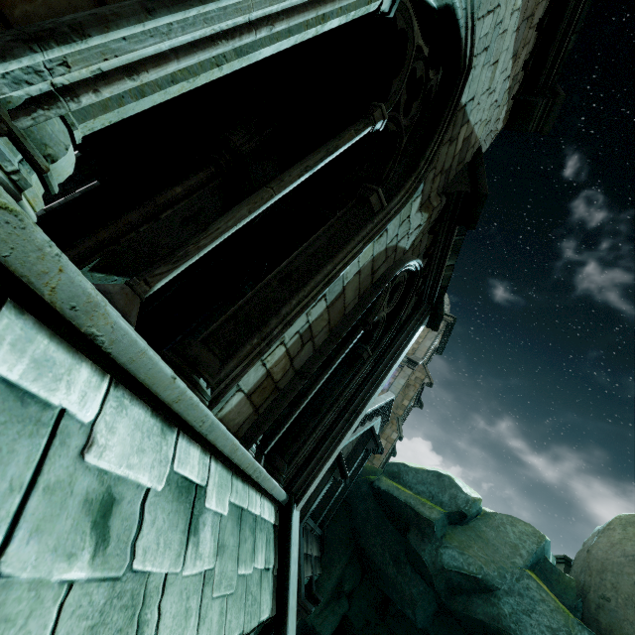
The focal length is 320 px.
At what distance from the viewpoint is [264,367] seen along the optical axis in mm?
3113

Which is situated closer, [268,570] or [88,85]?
[88,85]

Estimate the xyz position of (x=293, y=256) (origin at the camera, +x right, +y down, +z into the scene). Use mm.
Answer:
(-243, -609, 3170)

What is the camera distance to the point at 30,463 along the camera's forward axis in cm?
115

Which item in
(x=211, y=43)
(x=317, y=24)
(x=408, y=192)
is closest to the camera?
(x=211, y=43)

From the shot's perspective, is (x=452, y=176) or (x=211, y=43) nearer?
(x=211, y=43)

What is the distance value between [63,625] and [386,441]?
71.9ft

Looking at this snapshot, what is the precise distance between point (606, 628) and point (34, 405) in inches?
599

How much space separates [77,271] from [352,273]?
294 cm

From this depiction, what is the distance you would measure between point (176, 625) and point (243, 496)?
1485 millimetres

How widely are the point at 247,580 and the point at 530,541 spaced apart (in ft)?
42.6

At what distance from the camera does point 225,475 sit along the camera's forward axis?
9.93 ft

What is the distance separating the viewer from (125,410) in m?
1.67

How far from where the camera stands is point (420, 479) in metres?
14.1

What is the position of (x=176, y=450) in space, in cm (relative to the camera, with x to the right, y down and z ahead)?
(-95, 90, 214)

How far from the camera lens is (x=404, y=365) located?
2347 cm

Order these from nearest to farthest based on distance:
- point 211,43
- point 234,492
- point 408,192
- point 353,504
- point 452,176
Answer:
point 211,43
point 234,492
point 408,192
point 452,176
point 353,504

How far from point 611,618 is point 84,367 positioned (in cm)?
1508

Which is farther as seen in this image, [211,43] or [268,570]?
[268,570]

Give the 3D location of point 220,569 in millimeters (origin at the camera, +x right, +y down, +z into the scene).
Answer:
(-825, 2144, 2707)

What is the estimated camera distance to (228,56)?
1.53 meters

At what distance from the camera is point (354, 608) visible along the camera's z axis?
47.6 feet

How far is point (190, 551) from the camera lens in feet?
7.33
